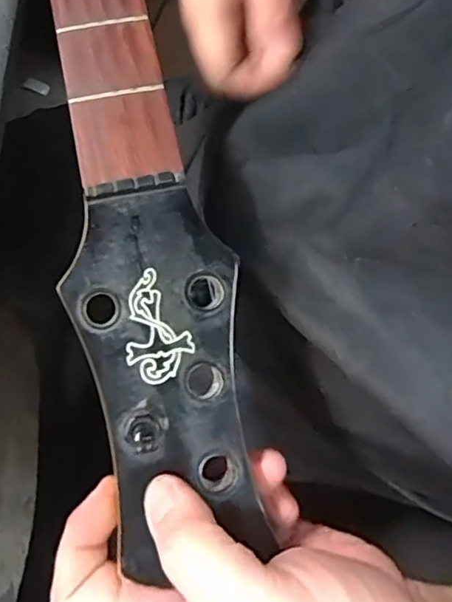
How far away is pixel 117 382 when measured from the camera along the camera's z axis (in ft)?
0.825

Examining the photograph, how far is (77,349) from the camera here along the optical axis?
2.087ft

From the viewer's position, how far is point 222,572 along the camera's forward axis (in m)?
0.223

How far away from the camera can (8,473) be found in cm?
90.6

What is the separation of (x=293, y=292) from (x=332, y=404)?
0.265ft

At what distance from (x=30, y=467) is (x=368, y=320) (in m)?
0.773

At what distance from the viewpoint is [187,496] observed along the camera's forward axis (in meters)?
0.239

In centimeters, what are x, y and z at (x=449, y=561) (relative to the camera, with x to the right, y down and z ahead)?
(12.3, 14.2, 39.9)

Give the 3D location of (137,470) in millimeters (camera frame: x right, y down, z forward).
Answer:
(-40, 68, 253)

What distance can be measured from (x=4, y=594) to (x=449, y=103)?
0.960m

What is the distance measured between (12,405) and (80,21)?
29.95 inches

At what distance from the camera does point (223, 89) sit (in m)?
0.320

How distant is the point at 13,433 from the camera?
0.906 meters

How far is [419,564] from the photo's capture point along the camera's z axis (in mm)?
400

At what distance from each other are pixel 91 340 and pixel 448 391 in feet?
0.526

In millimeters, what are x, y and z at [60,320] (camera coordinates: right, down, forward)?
(-189, 19, 625)

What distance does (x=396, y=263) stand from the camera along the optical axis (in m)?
0.259

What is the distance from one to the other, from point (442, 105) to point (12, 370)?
0.852 m
